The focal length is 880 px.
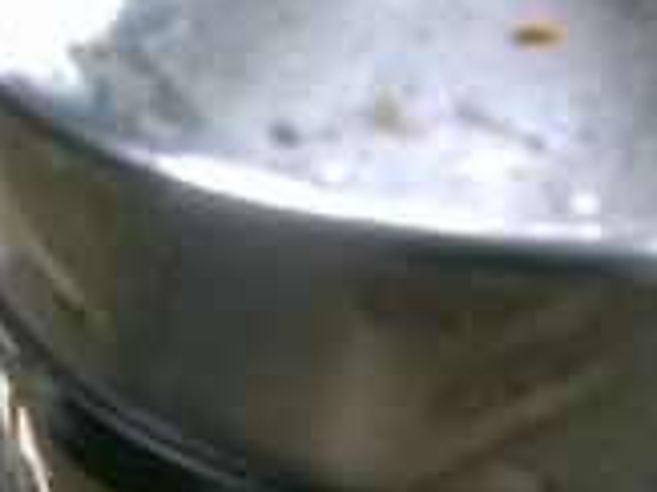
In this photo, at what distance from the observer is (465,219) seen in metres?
0.044

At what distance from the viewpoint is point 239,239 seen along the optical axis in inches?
1.76

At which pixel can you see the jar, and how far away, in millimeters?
[376, 465], 51 millimeters

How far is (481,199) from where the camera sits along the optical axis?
45 millimetres

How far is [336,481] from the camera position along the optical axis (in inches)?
2.05

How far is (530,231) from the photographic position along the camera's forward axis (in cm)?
4.4

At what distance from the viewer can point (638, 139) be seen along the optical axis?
0.164ft
